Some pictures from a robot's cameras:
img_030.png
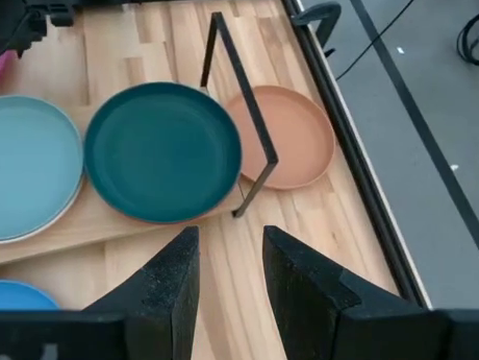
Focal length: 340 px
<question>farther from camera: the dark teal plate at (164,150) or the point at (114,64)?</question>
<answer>the point at (114,64)</answer>
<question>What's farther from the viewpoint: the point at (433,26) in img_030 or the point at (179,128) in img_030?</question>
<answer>the point at (433,26) in img_030</answer>
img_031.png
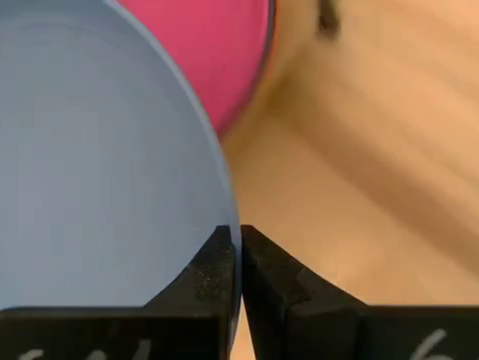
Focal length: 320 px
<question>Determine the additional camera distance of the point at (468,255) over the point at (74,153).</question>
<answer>about 8.5 cm</answer>
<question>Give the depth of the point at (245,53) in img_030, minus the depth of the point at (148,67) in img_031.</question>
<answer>51.2 cm</answer>
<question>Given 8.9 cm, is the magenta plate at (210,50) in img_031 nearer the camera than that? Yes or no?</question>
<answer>no</answer>
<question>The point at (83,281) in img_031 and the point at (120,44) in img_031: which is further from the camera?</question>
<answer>the point at (83,281) in img_031</answer>
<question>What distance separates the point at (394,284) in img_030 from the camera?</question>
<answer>about 50.1 cm</answer>
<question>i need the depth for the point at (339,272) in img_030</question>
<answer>about 7.6 cm</answer>
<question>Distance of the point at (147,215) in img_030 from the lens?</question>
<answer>about 38.2 cm</answer>
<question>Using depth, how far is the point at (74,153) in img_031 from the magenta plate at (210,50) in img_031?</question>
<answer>about 11.6 cm</answer>
